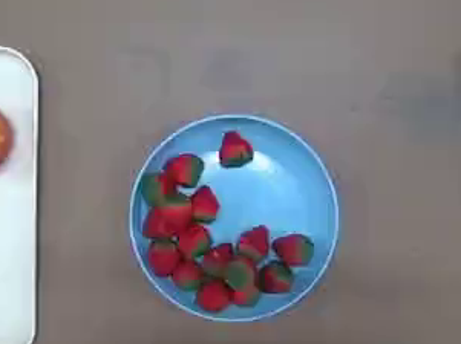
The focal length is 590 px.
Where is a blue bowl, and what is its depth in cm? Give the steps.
Position in the image: (284, 193)
Opposite edges: (129, 217), (337, 217)
Apparent span = 337 - 129 = 208 px
Physical span ≈ 19.8 cm
Distance = focal length · physical span / apparent span = 590 · 19.8 / 208 = 56.2 cm
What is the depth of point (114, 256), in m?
0.593
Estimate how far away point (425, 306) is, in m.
0.602
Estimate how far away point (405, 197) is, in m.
0.583
